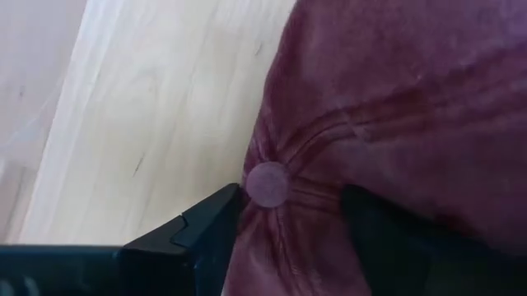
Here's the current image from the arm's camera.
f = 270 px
Output the position of the little top button minus the position of the fingertips, along camera axes x right, y down, z forward, in centimeters.
[-0.9, -0.7, -1.3]
